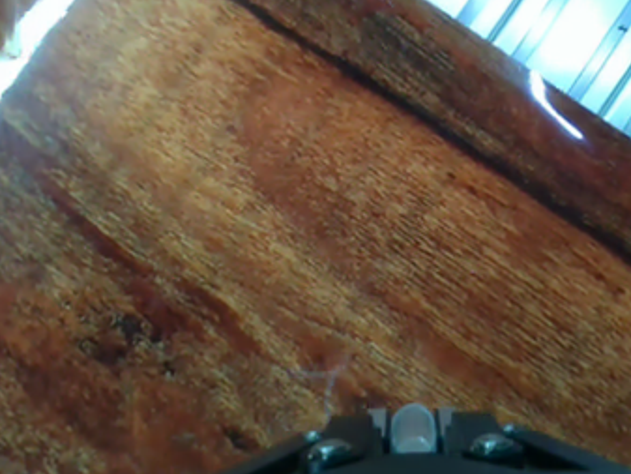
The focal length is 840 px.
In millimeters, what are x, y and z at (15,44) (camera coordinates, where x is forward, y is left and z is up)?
(514, 172, 112)

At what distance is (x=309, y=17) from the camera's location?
0.498m

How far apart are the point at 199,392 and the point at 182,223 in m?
0.096

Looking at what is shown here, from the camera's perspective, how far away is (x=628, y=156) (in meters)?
0.478

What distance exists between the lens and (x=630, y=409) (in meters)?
0.475

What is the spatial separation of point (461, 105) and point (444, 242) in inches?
3.20

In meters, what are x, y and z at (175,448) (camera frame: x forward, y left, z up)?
(0.501, 0.078, -0.119)

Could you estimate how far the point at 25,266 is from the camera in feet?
1.678

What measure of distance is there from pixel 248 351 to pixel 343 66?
0.570 feet

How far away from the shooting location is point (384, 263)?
0.491 metres

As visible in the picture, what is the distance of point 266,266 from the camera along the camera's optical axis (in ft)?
1.632

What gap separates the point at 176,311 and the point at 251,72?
0.145 metres

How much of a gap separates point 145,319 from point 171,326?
1.5 centimetres

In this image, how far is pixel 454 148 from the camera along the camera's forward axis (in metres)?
0.488

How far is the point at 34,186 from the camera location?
20.15 inches

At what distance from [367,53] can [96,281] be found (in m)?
0.204

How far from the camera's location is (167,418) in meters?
0.502

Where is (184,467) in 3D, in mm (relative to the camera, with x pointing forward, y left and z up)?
(500, 72, -129)
